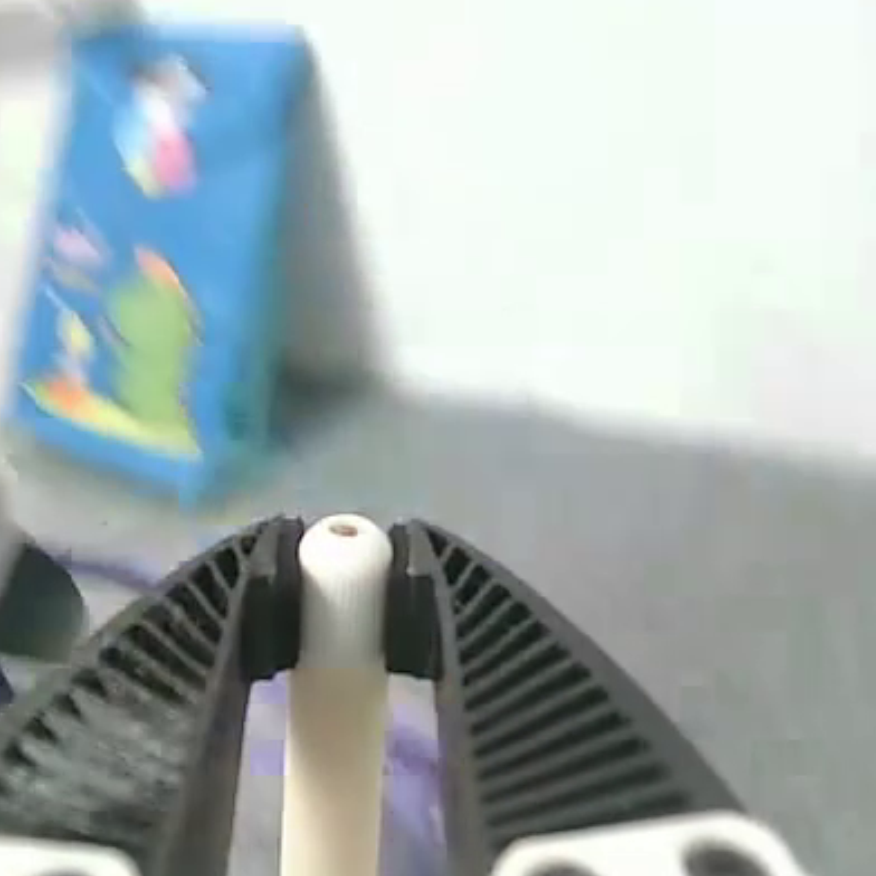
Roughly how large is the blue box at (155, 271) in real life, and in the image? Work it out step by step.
Real size: about 27.4 cm
Endpoints: (132, 475), (183, 24)
Size in the image = sqrt((183 - 132)^2 + (475 - 24)^2) = 454 px
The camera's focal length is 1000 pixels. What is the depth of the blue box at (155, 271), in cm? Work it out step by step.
Distance = focal length * real size / size in the image = 1000 * 27.4 / 454 = 60.4 cm
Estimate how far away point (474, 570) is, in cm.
11.7
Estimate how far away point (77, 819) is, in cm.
7.7
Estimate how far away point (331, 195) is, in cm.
61.9
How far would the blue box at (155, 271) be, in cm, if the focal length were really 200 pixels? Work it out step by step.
Distance = focal length * real size / size in the image = 200 * 27.4 / 454 = 12.1 cm
